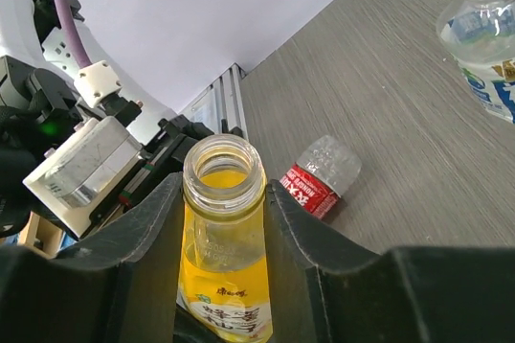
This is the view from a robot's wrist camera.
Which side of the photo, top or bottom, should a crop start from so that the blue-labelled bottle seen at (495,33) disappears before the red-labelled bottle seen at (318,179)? Top
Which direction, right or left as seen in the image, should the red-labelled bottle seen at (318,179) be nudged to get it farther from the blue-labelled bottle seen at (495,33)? Left
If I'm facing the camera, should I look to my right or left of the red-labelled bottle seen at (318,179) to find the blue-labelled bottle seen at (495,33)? Left
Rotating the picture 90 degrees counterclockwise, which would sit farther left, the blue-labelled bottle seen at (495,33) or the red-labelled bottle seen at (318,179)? The blue-labelled bottle
